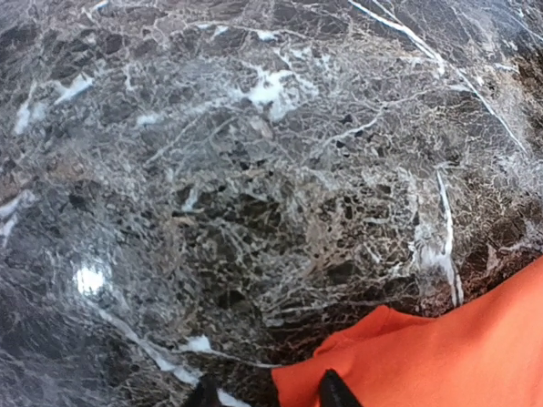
Gripper needs to face the cloth seen at (474,371). What's the shift across and up/down, in mm?
right: 88 millimetres / down: 13 millimetres
